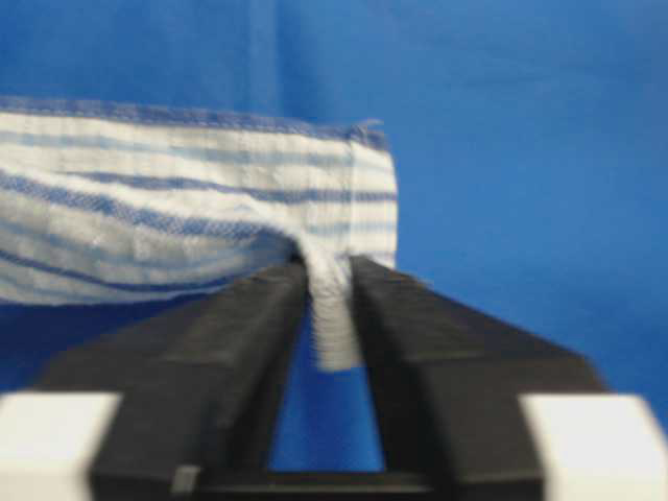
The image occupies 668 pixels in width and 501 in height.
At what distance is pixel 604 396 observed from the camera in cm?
8.9

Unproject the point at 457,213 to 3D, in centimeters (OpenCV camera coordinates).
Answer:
(5.1, -1.1, 24.5)

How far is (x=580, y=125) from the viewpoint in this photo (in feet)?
0.869

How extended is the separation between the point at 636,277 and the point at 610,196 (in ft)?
0.108

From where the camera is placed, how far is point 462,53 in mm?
271

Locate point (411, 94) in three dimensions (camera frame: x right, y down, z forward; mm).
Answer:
(36, -59, 262)

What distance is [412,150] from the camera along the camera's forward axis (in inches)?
9.96

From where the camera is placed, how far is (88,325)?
4.25 inches

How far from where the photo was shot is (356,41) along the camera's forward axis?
10.55 inches

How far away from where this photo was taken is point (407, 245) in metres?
0.236

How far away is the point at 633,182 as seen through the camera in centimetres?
25.8

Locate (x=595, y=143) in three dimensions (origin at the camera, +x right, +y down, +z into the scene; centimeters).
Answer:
(11.0, -4.0, 26.3)

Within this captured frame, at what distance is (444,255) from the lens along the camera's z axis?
0.237 m

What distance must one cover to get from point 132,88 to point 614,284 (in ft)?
0.636

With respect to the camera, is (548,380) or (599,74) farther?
(599,74)

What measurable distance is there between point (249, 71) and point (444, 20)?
86 millimetres

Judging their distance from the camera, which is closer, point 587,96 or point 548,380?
point 548,380

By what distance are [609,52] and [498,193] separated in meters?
0.086

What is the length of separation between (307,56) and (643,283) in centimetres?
15.4

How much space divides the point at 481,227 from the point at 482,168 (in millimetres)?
25
